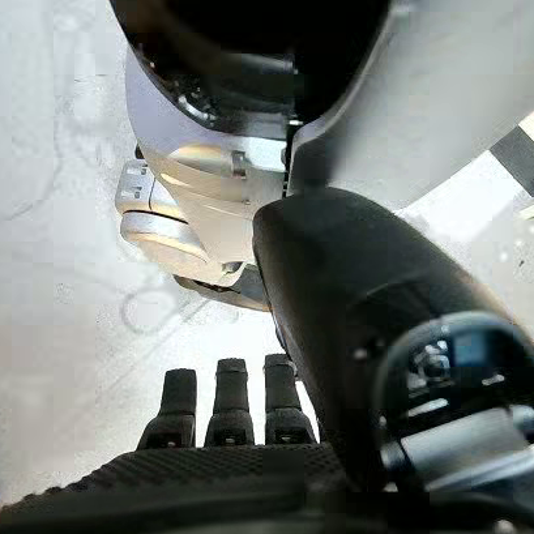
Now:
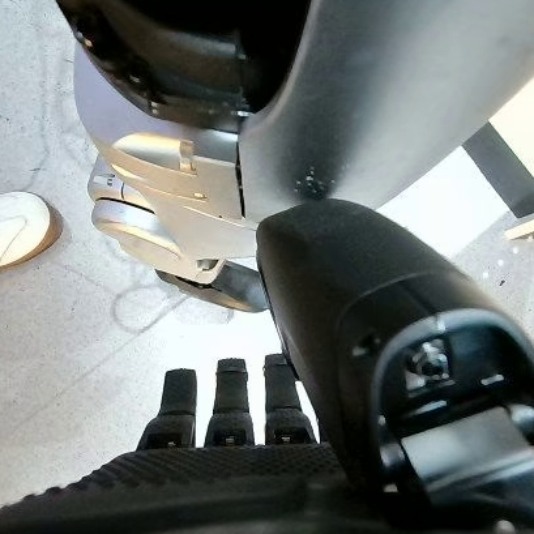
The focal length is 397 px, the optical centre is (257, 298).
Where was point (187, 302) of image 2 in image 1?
[207, 306]
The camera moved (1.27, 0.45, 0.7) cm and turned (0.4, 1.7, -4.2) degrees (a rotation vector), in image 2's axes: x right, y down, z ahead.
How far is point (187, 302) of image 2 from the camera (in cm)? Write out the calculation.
Same point in image 1: (207, 306)
Lens distortion: small
Corrected for the turn = (207, 306) rotated by (-0.4, -1.7, 4.2) degrees = (194, 305)
Disparity in x = 194 - 187 = 7 px, too small to triangulate
Depth ~ 72.6 cm
